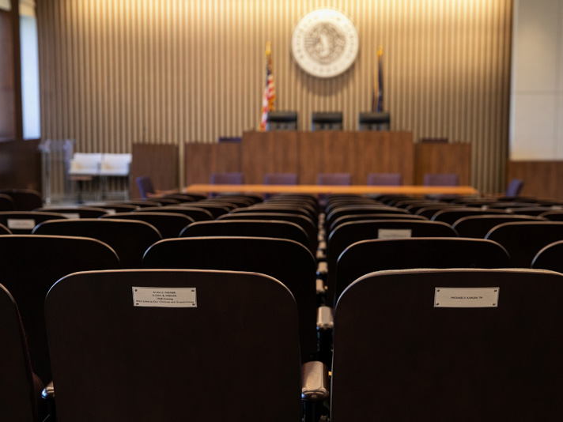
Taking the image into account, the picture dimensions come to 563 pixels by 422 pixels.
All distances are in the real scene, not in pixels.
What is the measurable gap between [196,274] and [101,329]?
0.77 ft

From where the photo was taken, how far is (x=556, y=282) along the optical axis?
3.93 ft

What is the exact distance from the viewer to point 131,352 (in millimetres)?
1315

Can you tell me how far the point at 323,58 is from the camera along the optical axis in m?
14.1

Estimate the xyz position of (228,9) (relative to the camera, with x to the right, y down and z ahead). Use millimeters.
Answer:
(-1158, -4376, 14247)

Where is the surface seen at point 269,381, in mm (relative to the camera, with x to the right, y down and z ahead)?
(-24, 343, 1317)

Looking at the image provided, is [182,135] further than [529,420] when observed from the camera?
Yes

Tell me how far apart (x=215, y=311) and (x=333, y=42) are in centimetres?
1344

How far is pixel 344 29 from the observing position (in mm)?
13999

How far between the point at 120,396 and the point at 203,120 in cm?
1351

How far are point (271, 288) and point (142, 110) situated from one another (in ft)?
45.5

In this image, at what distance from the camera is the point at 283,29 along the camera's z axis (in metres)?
14.1

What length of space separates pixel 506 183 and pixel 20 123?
9652mm

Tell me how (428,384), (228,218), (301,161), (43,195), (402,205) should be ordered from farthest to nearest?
(43,195) → (301,161) → (402,205) → (228,218) → (428,384)

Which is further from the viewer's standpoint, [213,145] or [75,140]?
[75,140]

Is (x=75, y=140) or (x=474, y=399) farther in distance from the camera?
(x=75, y=140)

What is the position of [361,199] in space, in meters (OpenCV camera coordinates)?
(0.81, -0.12, 6.56)

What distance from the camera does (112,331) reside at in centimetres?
131

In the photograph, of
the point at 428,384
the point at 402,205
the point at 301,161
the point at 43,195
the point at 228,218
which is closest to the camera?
the point at 428,384

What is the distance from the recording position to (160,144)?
43.6 feet

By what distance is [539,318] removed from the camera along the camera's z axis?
4.01ft

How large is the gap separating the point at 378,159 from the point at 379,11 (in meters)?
4.68

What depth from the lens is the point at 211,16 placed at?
563 inches
